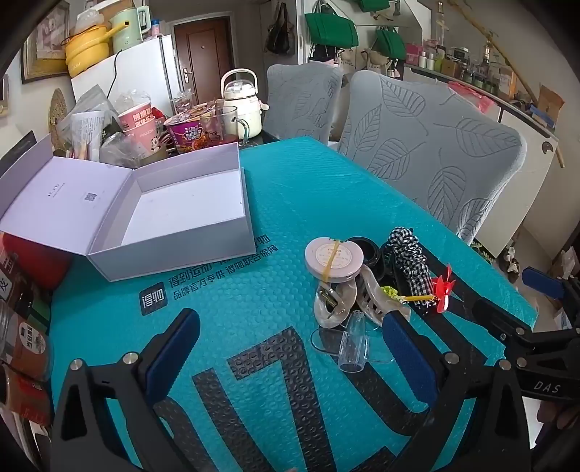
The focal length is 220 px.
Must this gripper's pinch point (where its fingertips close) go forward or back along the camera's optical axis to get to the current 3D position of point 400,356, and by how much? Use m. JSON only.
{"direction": "back", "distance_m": 0.048}

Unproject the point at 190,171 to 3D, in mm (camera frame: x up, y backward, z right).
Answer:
(142, -382, -188)

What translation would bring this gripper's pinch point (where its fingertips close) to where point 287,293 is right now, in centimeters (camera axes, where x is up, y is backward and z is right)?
(-1.5, -9.8, -0.1)

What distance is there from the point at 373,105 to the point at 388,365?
1.740ft

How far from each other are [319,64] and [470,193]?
0.71 meters

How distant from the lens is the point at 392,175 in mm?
447

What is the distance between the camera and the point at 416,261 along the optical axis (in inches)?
8.08

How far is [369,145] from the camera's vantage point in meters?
0.47

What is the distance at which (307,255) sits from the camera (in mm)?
204

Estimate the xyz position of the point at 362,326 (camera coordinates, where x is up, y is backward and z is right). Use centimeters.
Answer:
(-7.2, -18.2, 6.6)

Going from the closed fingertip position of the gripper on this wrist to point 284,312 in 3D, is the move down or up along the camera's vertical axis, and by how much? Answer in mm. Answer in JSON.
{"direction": "down", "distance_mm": 32}

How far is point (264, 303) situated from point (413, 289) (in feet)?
0.52

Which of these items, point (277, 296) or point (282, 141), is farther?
point (282, 141)

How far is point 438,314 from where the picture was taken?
7.69 inches

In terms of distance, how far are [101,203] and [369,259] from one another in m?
0.39

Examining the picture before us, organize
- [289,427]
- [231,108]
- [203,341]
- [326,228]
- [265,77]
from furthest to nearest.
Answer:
[265,77] > [231,108] > [326,228] > [203,341] > [289,427]

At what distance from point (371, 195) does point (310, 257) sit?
193mm

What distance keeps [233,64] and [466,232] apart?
396.8cm

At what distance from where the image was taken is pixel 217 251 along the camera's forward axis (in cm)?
25.0

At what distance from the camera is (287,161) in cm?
41.2

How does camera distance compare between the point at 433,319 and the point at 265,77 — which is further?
the point at 265,77

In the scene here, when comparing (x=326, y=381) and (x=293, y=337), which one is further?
(x=293, y=337)

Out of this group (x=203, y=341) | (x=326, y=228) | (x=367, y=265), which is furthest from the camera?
(x=326, y=228)

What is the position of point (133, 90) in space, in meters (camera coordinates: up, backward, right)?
(0.525, -0.477, -0.526)

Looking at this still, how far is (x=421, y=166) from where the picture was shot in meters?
0.39

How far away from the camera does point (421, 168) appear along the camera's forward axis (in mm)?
395

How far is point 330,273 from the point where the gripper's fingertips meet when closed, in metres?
0.07
